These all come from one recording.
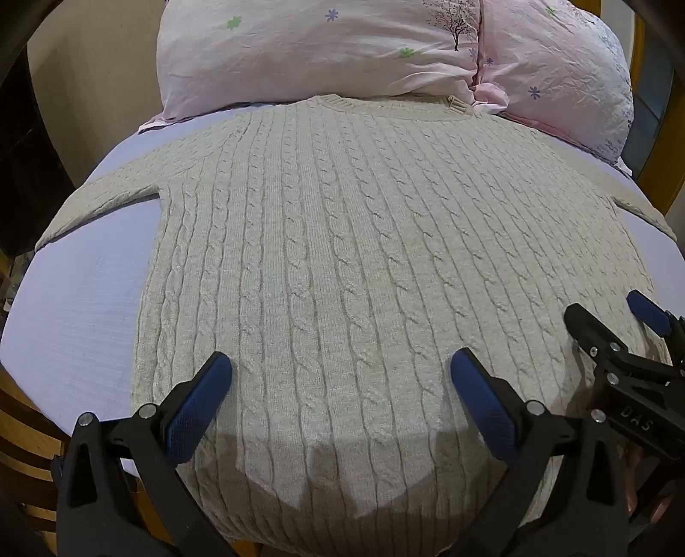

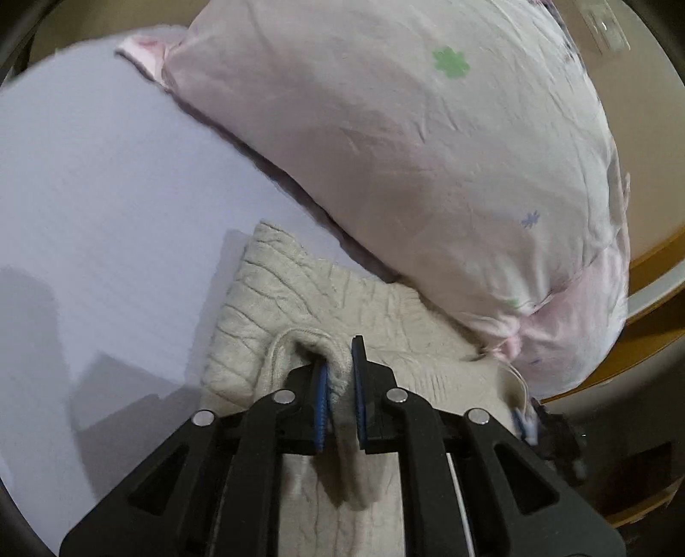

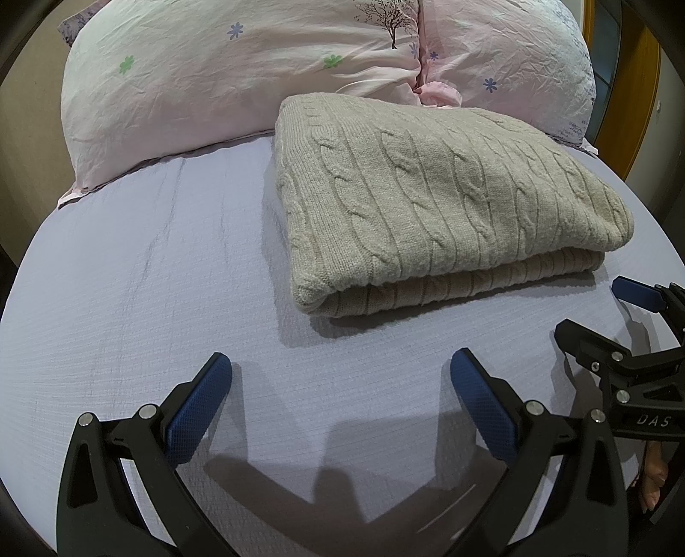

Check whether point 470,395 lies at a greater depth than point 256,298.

no

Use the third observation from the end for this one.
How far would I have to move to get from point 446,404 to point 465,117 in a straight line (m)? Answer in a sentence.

Point 446,404 and point 465,117 sit about 0.363 m from each other.

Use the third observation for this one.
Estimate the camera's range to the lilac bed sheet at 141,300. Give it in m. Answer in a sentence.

The distance between the camera and the lilac bed sheet at 141,300 comes out to 0.131 m.

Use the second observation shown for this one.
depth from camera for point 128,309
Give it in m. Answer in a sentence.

Point 128,309 sits 0.083 m from the camera.

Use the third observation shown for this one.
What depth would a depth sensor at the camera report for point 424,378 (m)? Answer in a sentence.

From the lens, point 424,378 is about 0.109 m away.

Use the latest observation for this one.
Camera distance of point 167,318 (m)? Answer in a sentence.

The z-distance from the camera to point 167,318 is 0.125 m.

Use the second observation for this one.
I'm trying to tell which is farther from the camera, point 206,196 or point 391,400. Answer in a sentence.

Of point 206,196 and point 391,400, the more distant from the viewpoint is point 206,196.

